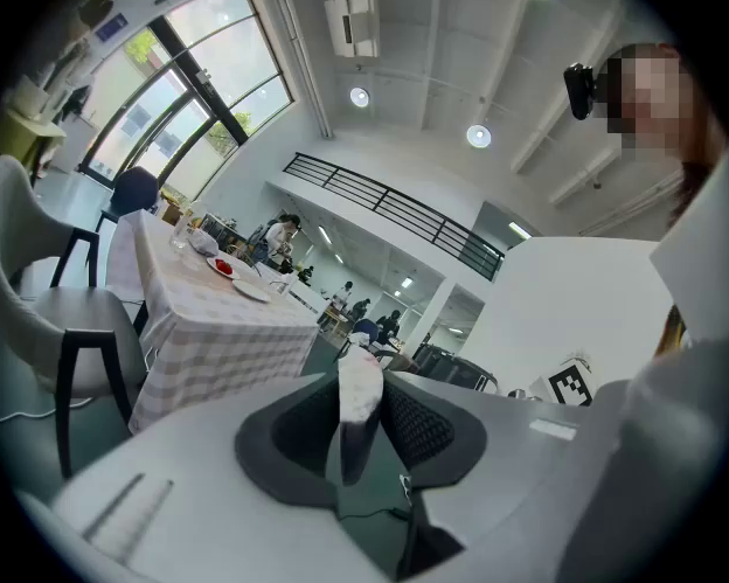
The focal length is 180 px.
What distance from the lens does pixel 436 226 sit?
3701 millimetres

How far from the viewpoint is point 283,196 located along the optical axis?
4.84 metres

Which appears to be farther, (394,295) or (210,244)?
(394,295)

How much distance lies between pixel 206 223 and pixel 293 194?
235.7cm

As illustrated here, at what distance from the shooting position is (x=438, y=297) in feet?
10.96

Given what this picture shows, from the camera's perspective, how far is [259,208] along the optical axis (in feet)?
14.17

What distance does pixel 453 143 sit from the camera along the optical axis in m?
3.50

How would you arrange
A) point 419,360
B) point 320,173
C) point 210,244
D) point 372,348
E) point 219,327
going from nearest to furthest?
point 219,327 → point 210,244 → point 419,360 → point 372,348 → point 320,173

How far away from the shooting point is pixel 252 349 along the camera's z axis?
447mm

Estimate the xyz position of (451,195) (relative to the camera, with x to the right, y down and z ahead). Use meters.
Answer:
(2.136, -2.331, 3.734)

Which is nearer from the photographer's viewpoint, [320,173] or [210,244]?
[210,244]

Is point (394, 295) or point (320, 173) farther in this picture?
point (394, 295)

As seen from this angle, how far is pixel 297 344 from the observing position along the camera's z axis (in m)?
0.72

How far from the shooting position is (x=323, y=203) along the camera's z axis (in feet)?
12.90

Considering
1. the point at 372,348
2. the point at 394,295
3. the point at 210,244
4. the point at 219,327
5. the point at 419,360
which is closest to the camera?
the point at 219,327

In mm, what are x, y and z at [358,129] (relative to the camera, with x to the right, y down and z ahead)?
(-172, -5056, 4281)

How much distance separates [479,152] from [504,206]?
58.46 inches

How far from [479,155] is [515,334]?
13.877 feet

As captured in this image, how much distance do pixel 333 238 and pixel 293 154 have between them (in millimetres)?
2891

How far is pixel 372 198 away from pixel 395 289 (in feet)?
8.97

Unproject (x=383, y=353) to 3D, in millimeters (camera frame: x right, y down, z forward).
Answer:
(284, 912, 2507)

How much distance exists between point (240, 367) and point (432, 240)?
155.98 inches

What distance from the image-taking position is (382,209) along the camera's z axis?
3858 mm
